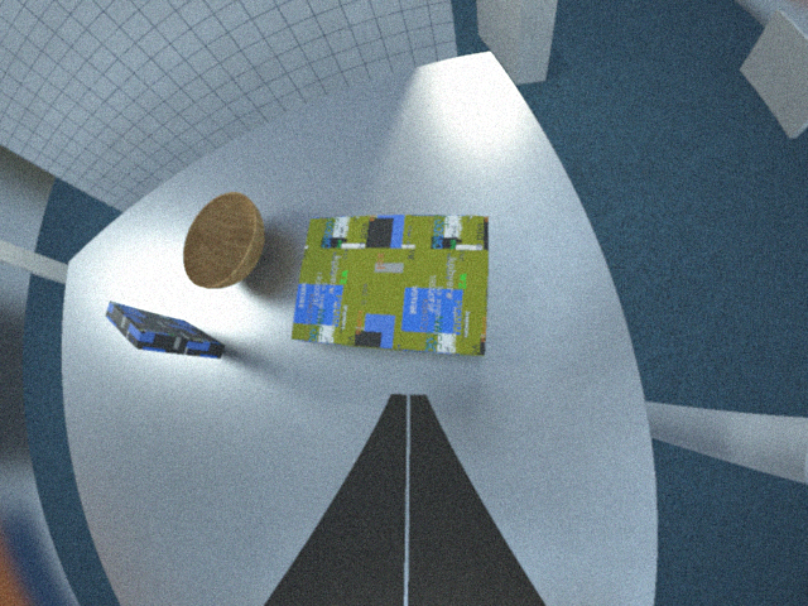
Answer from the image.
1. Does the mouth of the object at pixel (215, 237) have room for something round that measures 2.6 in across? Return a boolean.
True
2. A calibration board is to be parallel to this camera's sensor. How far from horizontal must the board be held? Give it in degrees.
Approximately 16 deg.
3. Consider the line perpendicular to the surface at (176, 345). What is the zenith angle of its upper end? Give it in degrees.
Approximately 90 deg.
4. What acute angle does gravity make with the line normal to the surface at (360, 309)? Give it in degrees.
Approximately 0 deg.
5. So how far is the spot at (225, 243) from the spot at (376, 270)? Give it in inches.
Approximately 8.2 in.
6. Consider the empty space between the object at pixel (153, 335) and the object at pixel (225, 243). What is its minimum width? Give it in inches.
Approximately 2.0 in.
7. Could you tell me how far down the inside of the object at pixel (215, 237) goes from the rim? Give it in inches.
Approximately 1.8 in.
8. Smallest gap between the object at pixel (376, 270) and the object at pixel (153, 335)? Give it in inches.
Approximately 4.1 in.
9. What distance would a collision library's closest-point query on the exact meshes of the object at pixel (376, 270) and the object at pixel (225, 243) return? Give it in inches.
Approximately 1.9 in.
